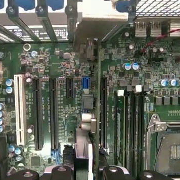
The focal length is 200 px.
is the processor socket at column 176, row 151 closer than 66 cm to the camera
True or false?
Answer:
True.
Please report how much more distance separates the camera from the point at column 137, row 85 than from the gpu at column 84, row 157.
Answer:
The gap is 11.5 cm.
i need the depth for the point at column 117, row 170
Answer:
It's about 10.9 cm away.
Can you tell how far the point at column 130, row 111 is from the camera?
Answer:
25.7 cm, roughly.
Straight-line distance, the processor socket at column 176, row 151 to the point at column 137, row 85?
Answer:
10.7 cm
